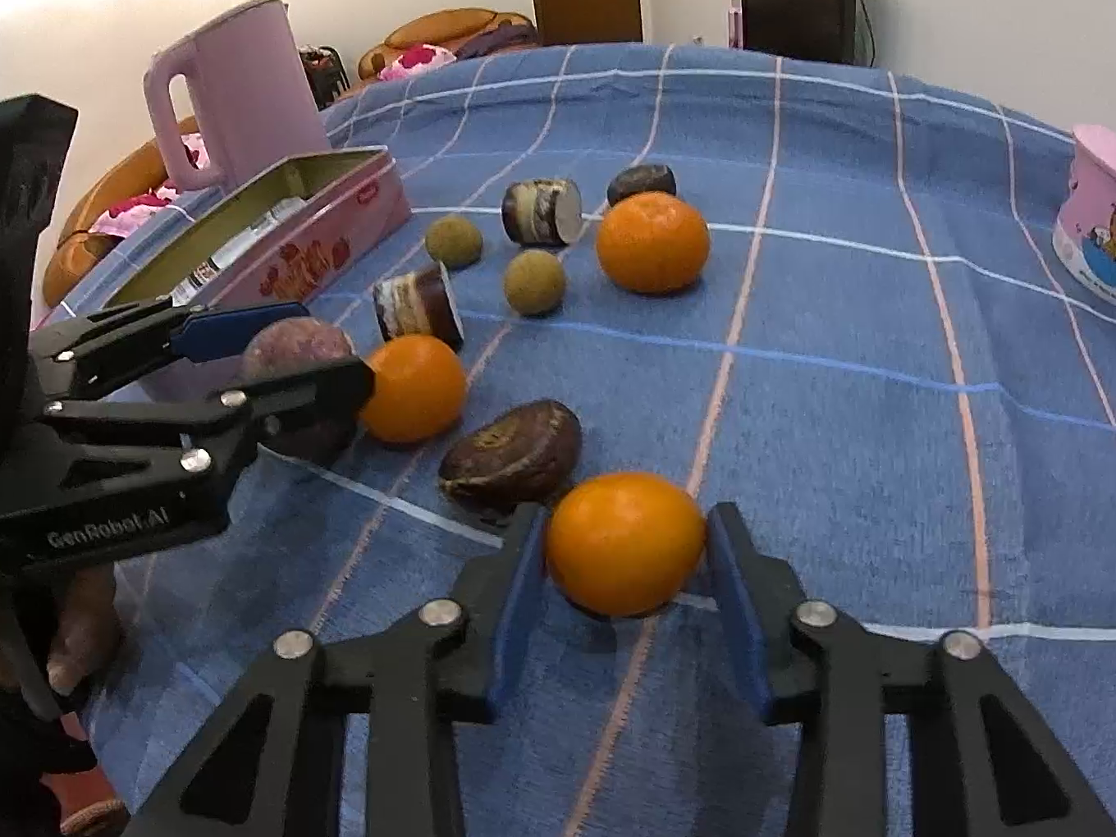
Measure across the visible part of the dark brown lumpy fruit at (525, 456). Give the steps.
True span ≈ 4.1 cm
Opposite edges: (450, 498), (581, 427)
Span in the image = √((581 - 450)² + (498 - 427)²) = 149 px
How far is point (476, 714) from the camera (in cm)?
6.1
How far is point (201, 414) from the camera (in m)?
0.092
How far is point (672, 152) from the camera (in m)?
0.319
